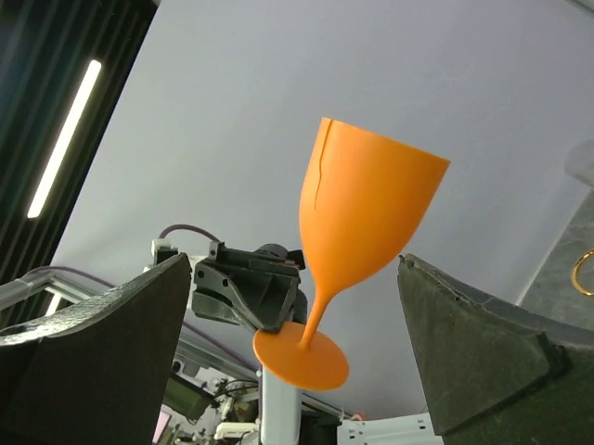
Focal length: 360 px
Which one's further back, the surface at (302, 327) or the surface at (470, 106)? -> The surface at (470, 106).
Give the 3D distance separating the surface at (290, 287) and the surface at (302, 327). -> About 1.8 inches.
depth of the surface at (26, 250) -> About 94.2 inches.
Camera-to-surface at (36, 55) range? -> About 66.6 inches.
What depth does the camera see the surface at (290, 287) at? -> About 12.6 inches.
